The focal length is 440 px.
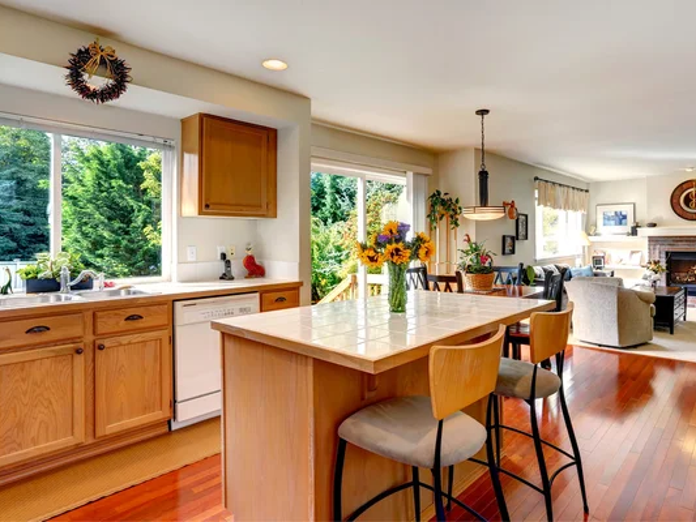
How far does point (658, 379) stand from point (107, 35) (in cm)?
500

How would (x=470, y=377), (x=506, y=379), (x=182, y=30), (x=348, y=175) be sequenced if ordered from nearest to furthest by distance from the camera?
(x=470, y=377) → (x=506, y=379) → (x=182, y=30) → (x=348, y=175)

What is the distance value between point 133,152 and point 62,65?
3.34 feet

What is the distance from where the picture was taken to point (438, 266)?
5.96 m

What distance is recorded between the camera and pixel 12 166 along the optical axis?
9.40 feet

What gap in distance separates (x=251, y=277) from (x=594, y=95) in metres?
3.32

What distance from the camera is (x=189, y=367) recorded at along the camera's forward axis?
3.01m

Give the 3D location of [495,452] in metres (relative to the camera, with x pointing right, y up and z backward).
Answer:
(0.82, -1.06, -2.41)

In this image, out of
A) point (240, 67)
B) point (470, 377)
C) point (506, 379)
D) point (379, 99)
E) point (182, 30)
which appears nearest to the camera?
point (470, 377)

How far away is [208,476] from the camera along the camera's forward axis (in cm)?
240

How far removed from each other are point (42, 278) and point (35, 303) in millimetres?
237

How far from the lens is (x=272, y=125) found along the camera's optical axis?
3.66m

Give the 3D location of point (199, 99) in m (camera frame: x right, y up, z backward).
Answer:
(-1.01, 1.10, -3.01)

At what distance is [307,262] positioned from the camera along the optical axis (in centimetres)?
373

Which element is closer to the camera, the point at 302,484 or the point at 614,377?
the point at 302,484

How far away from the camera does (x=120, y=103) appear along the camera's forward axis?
3.07 m

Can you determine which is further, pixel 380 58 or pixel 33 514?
pixel 380 58

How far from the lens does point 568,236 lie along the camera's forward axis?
358 inches

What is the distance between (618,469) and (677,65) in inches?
107

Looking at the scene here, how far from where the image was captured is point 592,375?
4.04 meters

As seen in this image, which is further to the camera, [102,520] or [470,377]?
[102,520]

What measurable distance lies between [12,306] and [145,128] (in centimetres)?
157

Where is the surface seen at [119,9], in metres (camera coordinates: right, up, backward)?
(-1.18, 1.29, -2.28)
